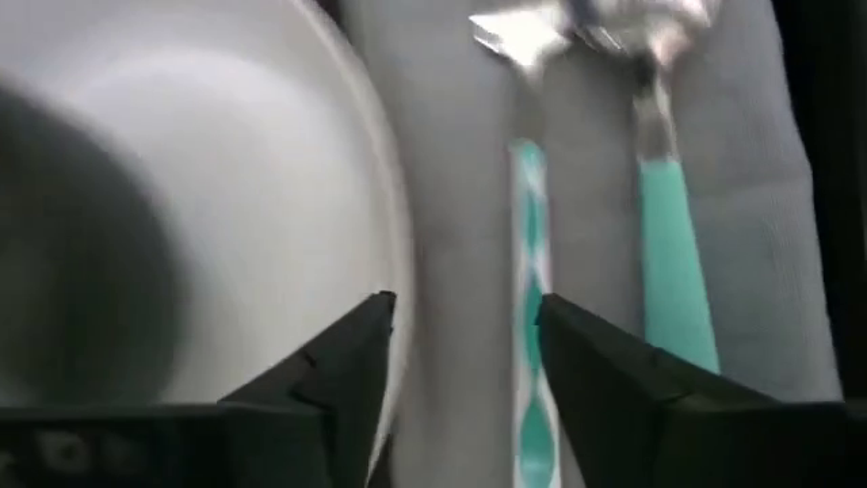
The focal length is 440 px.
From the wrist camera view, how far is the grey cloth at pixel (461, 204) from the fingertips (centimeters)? 4.7 cm
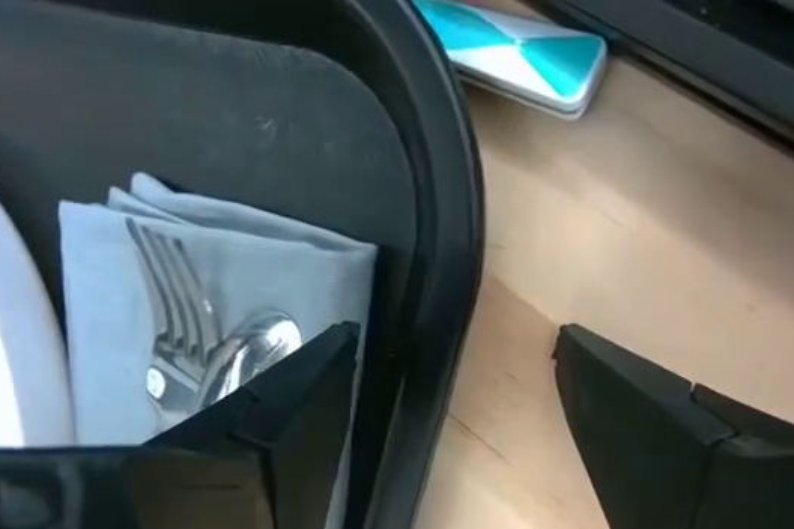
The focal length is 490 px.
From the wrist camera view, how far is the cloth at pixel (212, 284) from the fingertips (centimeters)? 7.5 cm
